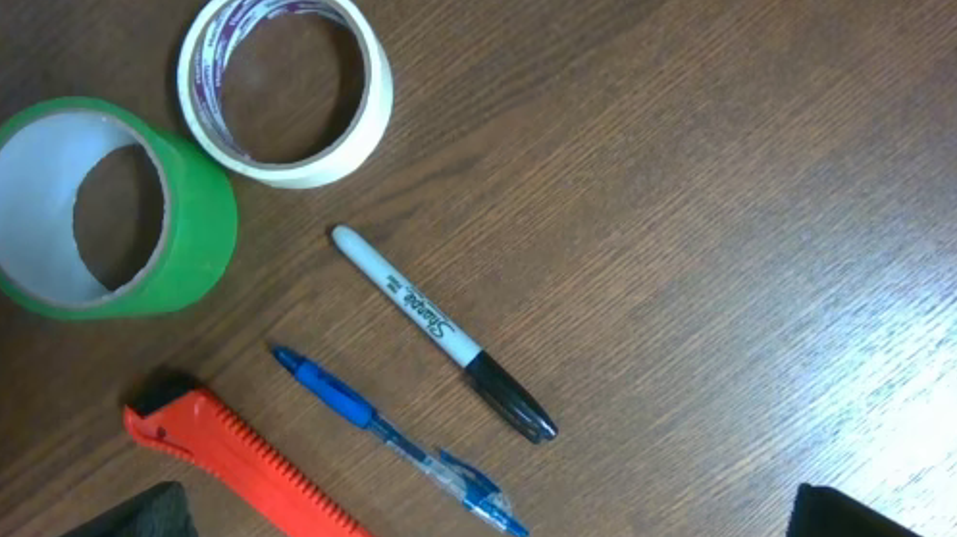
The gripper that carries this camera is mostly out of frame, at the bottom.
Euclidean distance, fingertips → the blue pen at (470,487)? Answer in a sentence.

The blue pen at (470,487) lies roughly 19.8 cm from the fingertips.

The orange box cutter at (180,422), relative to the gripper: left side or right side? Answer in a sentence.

Measured against the claw, the orange box cutter at (180,422) lies left.

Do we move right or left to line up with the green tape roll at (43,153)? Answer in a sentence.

With respect to the fingers, the green tape roll at (43,153) is located on the left.

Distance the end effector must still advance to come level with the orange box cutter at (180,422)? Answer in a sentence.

Depth-wise, along the approach, the orange box cutter at (180,422) lies in front of the fingers by 15.8 cm.

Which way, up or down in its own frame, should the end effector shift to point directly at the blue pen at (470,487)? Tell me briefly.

Move the gripper down.

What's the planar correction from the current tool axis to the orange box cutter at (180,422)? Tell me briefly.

You'd move 14.4 cm left and 10.1 cm down.

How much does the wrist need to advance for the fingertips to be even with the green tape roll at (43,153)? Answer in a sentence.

Projected onto the approach axis, the distance from the fingertips to the green tape roll at (43,153) comes to 19.2 cm.

